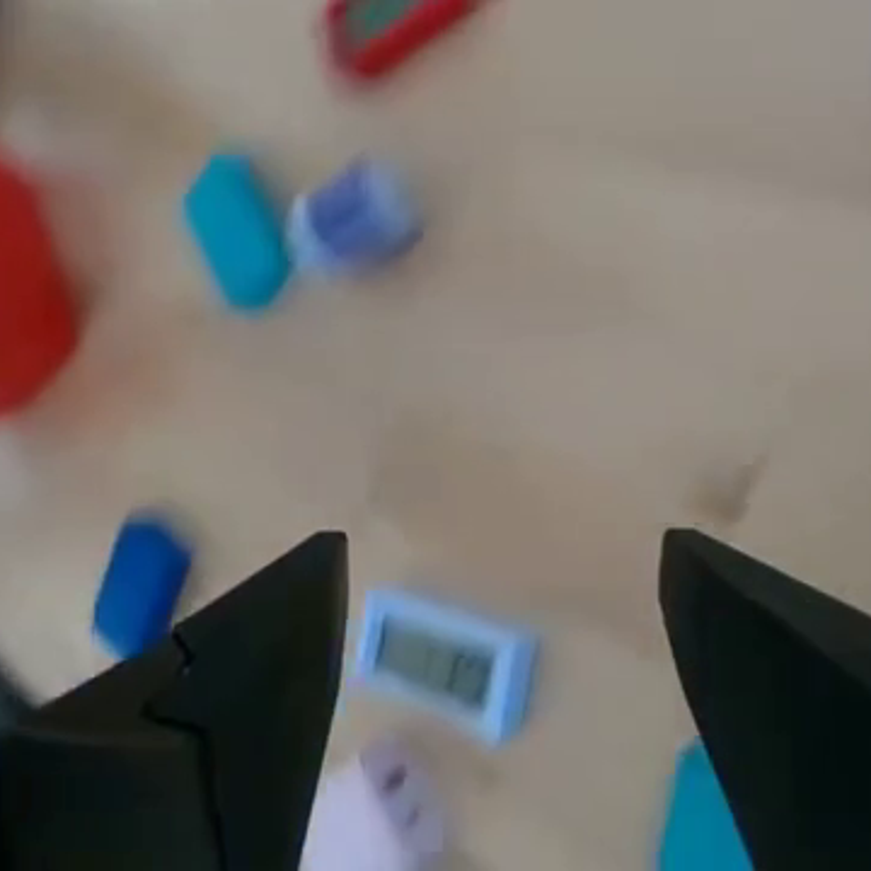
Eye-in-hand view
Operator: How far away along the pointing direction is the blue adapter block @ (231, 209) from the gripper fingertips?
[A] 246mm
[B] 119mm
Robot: A
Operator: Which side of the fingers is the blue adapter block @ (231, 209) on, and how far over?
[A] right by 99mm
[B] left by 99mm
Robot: B
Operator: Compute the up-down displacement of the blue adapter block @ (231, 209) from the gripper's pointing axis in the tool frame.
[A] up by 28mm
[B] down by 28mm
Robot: A
